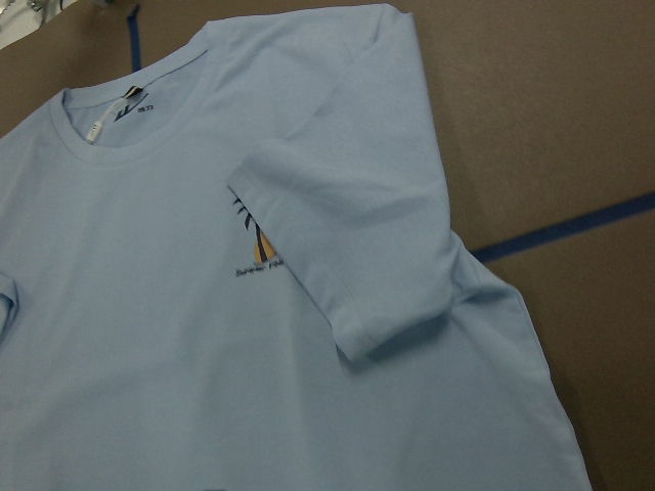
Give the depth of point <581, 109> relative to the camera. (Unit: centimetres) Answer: 29.6 centimetres
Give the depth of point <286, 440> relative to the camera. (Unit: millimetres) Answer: 288 millimetres
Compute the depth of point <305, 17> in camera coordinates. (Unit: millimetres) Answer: 394 millimetres
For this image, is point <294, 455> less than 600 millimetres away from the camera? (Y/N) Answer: Y
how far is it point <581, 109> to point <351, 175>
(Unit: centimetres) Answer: 15.0 centimetres
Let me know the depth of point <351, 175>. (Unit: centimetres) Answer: 32.3 centimetres
